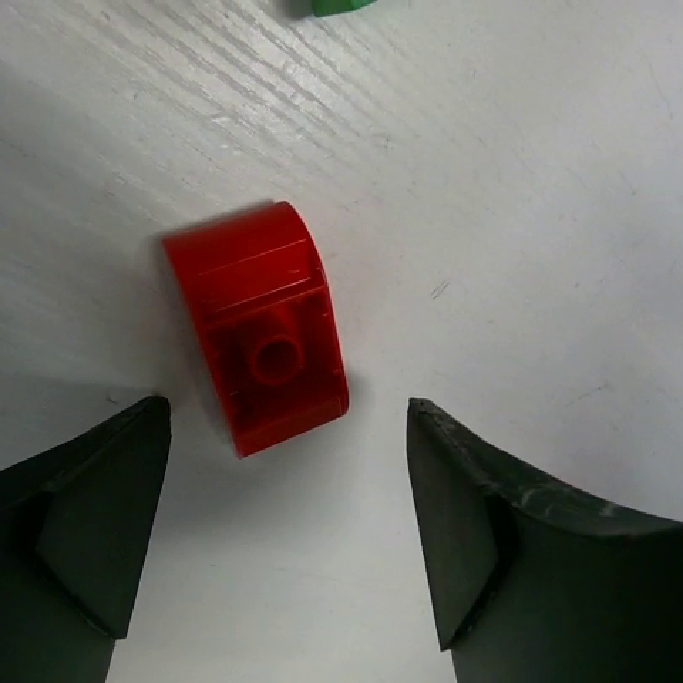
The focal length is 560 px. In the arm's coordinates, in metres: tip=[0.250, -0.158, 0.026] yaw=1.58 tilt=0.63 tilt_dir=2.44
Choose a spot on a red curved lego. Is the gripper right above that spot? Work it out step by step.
Red curved lego: pixel (268, 335)
Going straight down, the gripper lands at: (285, 409)
Gap right in the image ≈ -0.007 m
Gap up in the image ≈ 0.026 m
Image right, in the arm's axes = (cos(yaw), sin(yaw)) = (cos(1.58), sin(1.58)) = (-0.009, 1.000)
Image up, in the arm's axes = (-sin(yaw), cos(yaw)) = (-1.000, -0.009)
Move = gap right × image right + gap up × image up = -0.007 × (-0.009, 1.000) + 0.026 × (-1.000, -0.009) = (-0.026, -0.007) m
New position = tip + move = (0.250, -0.158) + (-0.026, -0.007) = (0.224, -0.165) m
Distance to move = √((-0.026)² + (-0.007)²) = 0.027 m
Lined up (within 0.02 m)? 0.027 ≥ 0.02, so no
